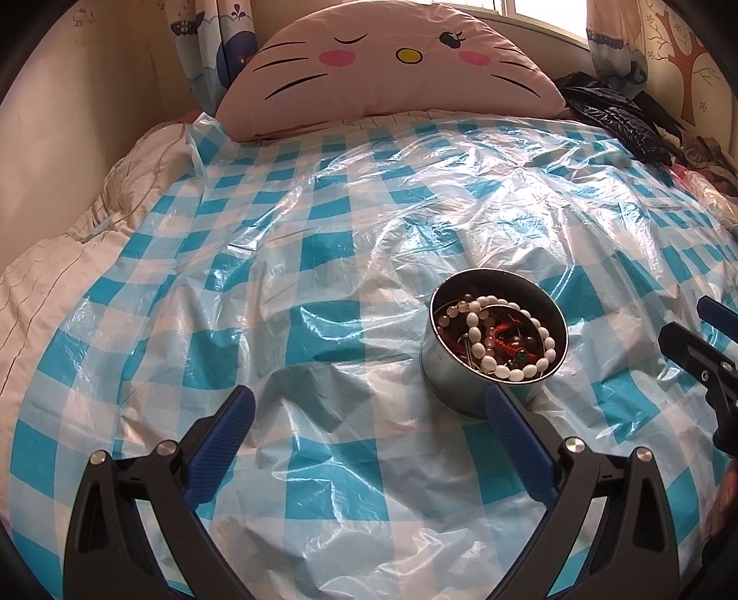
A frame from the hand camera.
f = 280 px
From where the picture was taken, the surface at (411, 424) is about 16.2 centimetres away.
Looking through the camera, the surface at (501, 195) is about 33.1 centimetres away.
Between the surface at (142, 358) and the surface at (238, 105), the one that comes first in depth is the surface at (142, 358).
In camera coordinates, the surface at (193, 125) has a depth of 44.5 centimetres.
The camera is separated from the surface at (330, 455) by 15.8 centimetres.
The 3D distance between the surface at (330, 455) and the surface at (142, 358) comes to 19.9 centimetres.
The scene depth at the surface at (509, 97) is 57.4 centimetres.
The 3D distance between the surface at (411, 424) and the surface at (509, 97) comes to 88.1 centimetres.
